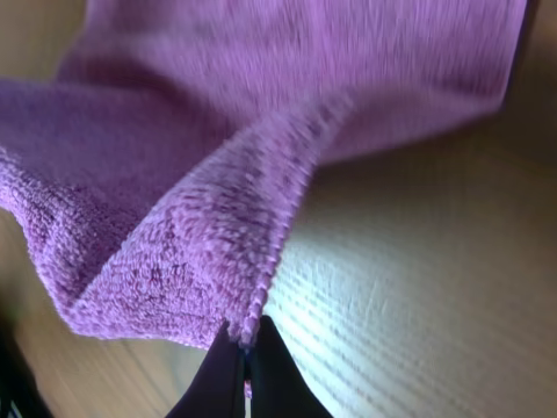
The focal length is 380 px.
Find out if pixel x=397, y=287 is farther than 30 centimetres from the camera No.
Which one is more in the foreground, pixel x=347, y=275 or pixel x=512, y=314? Pixel x=512, y=314.
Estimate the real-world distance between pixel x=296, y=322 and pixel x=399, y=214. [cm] About 7.6 centimetres.
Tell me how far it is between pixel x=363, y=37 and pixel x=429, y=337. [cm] About 13.2 centimetres.
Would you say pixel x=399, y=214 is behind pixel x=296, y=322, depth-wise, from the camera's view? No.
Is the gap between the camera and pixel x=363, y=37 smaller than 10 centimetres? No.
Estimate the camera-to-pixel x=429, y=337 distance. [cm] About 16.4 centimetres.
